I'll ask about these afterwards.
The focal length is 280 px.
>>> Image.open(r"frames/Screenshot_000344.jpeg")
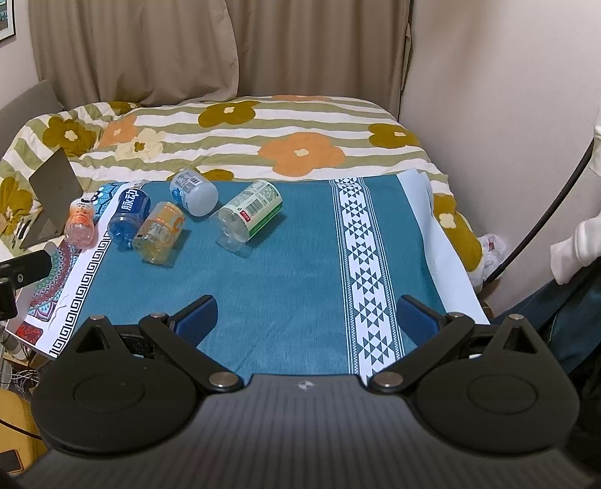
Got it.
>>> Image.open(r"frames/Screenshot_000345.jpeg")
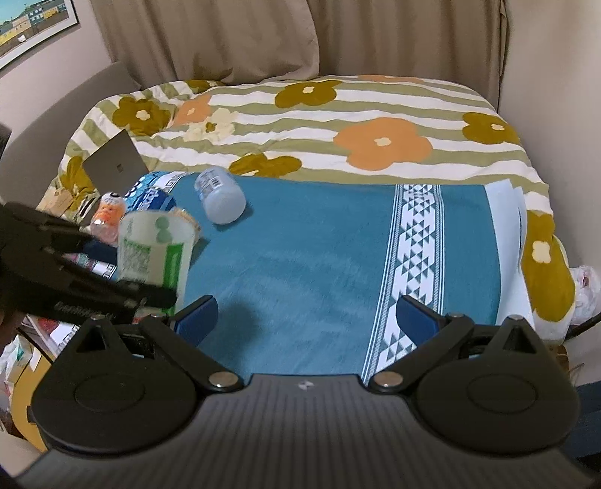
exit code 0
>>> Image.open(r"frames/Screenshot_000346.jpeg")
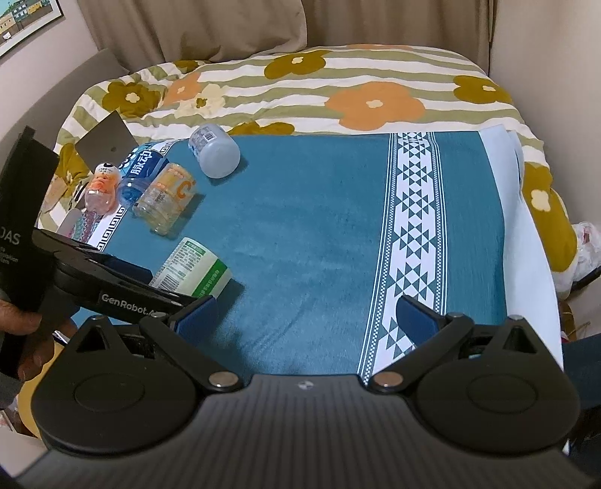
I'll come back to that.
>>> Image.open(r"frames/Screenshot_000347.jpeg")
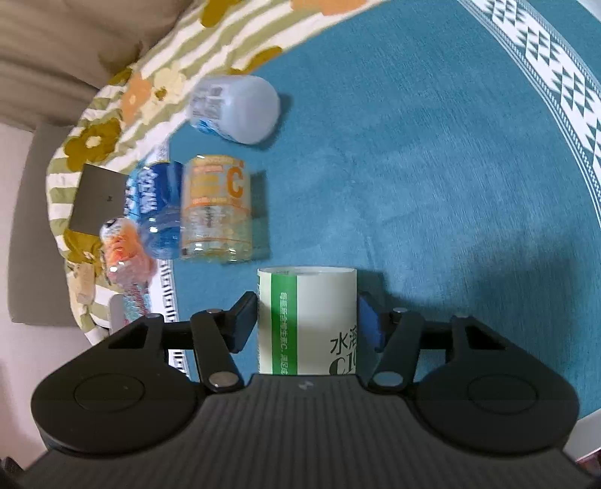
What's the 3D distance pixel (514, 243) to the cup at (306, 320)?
13.3 centimetres.
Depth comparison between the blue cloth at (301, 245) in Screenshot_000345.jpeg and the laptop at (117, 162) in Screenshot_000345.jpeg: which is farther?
The laptop.
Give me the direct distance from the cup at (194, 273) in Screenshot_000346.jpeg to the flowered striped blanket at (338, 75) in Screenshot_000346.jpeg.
88.3 centimetres.
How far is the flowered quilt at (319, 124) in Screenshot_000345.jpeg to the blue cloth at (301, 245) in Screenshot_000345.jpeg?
64.4 centimetres.
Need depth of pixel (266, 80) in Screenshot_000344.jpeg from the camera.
134.0 centimetres.
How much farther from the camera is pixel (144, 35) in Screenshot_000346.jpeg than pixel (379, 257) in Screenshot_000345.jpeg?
79.8 centimetres.
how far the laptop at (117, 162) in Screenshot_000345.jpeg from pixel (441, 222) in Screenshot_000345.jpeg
94.7 centimetres.
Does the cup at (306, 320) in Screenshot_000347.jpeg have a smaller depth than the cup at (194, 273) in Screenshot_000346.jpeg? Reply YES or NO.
YES.
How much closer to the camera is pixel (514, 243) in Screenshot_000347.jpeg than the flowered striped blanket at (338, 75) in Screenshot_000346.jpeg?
71.8 centimetres.
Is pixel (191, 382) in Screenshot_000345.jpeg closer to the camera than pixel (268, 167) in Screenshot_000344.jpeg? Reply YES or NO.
YES.
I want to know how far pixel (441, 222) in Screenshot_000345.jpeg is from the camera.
33.1 centimetres.
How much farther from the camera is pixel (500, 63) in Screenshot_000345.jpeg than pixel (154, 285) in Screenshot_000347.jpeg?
53.6 centimetres.
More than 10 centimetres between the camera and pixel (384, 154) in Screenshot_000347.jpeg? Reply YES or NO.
YES.
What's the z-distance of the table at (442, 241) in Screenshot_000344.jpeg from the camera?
35.4 centimetres.
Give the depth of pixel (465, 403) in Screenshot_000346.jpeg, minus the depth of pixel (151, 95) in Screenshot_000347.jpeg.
-77.8 centimetres.
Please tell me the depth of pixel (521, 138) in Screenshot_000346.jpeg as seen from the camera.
49.8 centimetres.
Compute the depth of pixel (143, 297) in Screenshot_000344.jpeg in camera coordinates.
33.9 centimetres.
